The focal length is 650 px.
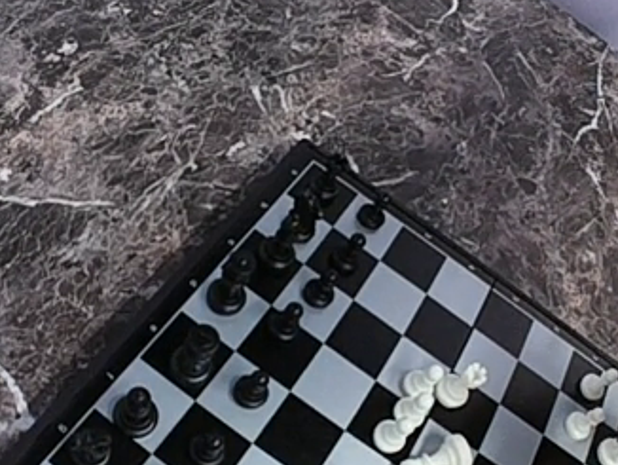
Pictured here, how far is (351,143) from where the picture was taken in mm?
421

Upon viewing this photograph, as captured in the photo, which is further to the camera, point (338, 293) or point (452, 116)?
point (452, 116)

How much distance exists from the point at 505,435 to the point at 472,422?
0.80 inches

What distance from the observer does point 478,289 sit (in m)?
0.366

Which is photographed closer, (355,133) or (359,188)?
(359,188)

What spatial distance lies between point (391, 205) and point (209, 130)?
119 millimetres

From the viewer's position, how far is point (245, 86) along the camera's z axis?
42.0 centimetres

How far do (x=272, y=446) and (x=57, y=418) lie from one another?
0.094 metres

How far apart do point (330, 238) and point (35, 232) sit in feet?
0.516

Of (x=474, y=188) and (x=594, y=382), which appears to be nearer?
(x=594, y=382)

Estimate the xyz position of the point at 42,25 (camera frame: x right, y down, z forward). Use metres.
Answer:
(-0.178, -0.138, 0.396)

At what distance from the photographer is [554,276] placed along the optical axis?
16.27 inches

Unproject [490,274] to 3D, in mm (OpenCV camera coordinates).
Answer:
(107, 25, 375)

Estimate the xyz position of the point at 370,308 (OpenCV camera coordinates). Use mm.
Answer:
(32, 39, 336)

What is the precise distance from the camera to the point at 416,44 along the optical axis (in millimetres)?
507

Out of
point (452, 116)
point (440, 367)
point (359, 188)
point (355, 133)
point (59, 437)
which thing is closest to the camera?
point (59, 437)

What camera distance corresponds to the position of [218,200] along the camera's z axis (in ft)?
1.193

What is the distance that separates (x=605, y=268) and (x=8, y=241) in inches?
15.27

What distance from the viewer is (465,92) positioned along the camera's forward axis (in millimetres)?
492

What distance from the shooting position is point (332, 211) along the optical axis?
36.3 centimetres

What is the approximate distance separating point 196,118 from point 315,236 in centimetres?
11.0

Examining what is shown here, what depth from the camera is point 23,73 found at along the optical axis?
369 mm

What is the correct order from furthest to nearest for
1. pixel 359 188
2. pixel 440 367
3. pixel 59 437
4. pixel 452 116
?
pixel 452 116 > pixel 359 188 > pixel 440 367 > pixel 59 437
